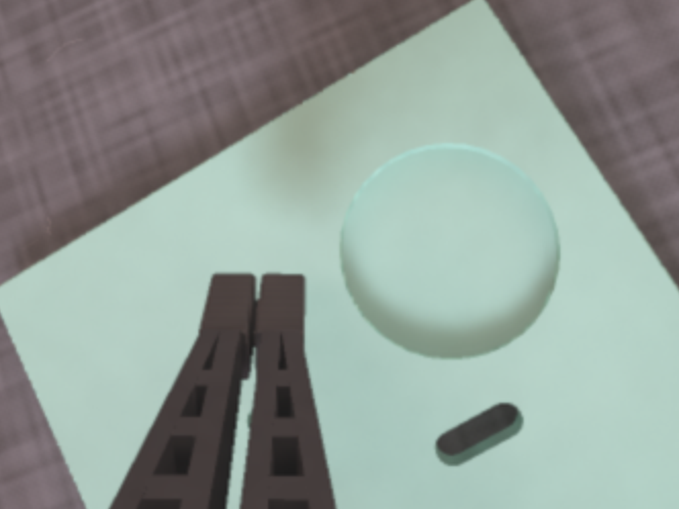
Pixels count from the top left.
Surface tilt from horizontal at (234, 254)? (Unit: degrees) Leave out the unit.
0
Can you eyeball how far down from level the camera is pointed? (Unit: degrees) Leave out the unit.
81
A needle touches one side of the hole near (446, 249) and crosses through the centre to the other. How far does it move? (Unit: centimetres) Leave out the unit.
5
